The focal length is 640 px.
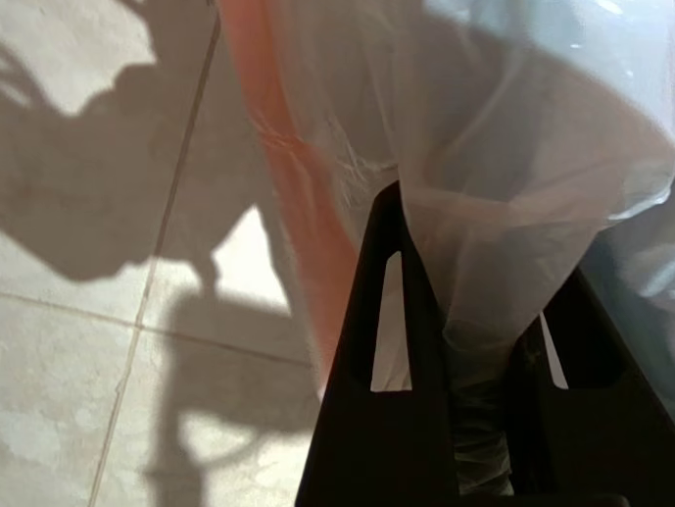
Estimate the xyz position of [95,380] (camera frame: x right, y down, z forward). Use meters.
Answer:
(-0.143, 0.076, 0.399)

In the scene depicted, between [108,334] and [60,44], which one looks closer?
[60,44]

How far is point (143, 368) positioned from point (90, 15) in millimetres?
201

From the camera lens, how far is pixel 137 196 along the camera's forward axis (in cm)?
36.6

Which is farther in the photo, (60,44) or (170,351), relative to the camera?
(170,351)

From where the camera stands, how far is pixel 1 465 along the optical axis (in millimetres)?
414

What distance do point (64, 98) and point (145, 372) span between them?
0.537ft

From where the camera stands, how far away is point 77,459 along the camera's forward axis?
1.363 ft

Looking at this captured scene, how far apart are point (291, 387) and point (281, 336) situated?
3.5 centimetres

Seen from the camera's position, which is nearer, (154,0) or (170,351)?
(154,0)

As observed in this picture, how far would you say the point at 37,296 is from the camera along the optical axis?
1.250ft

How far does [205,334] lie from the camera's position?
1.293 ft

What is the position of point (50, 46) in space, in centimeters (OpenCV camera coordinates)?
(-14.6, -10.6, 33.8)

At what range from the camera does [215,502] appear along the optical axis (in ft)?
1.414

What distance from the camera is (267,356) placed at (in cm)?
40.0

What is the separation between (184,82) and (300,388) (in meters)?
0.195

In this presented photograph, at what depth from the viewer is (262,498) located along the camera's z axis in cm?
43.2

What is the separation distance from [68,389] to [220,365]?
0.090 meters

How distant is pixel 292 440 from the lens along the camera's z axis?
41.9 centimetres

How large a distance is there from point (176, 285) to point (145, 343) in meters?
0.041

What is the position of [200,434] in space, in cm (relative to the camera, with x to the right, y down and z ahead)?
(-8.5, 11.3, 41.4)
